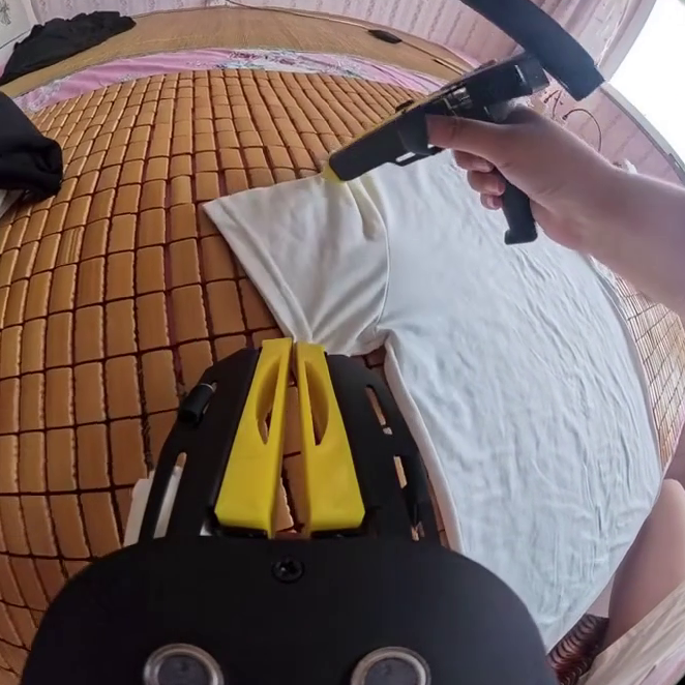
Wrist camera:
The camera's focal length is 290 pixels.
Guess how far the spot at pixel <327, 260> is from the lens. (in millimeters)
209 mm
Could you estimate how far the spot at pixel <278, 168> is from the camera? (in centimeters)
24.3 cm
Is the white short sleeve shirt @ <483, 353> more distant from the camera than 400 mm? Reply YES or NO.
NO
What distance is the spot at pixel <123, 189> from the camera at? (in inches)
7.2 in
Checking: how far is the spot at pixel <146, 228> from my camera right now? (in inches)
7.0 in
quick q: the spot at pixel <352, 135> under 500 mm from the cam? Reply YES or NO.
YES
